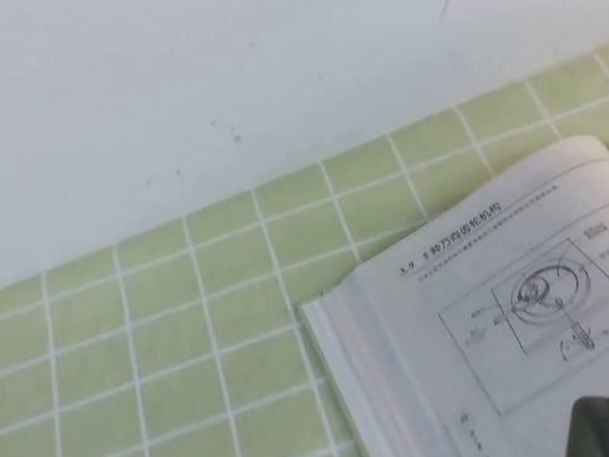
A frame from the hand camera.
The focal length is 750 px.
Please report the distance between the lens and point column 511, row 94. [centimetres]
50.9
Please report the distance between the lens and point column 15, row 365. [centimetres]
45.2
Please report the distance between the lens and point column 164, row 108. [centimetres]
43.0
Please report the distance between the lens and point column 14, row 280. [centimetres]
49.1
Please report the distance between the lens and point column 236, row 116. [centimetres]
45.2
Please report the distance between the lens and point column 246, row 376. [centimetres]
41.6
